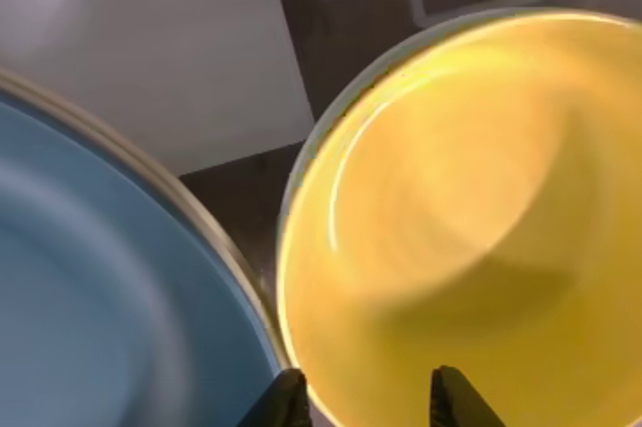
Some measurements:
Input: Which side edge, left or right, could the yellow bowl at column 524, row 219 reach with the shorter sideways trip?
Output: right
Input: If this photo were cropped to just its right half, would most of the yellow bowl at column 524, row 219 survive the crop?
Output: yes
